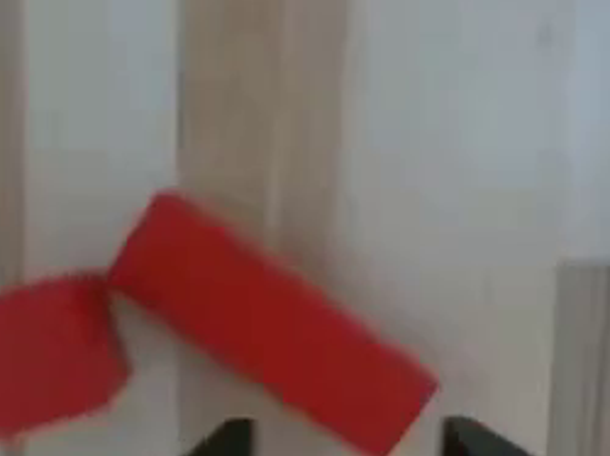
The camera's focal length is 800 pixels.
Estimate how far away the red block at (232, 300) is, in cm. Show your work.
Actual size ~ 7.3 cm
Endpoints: (132, 232), (410, 421)
Size in the image = sqrt((410 - 132)**2 + (421 - 232)**2) = 336 px
Distance = focal length * actual size / size in the image = 800 * 7.3 / 336 = 17.4 cm
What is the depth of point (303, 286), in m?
0.173
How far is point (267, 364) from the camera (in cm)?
17.4
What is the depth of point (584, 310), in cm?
18.6
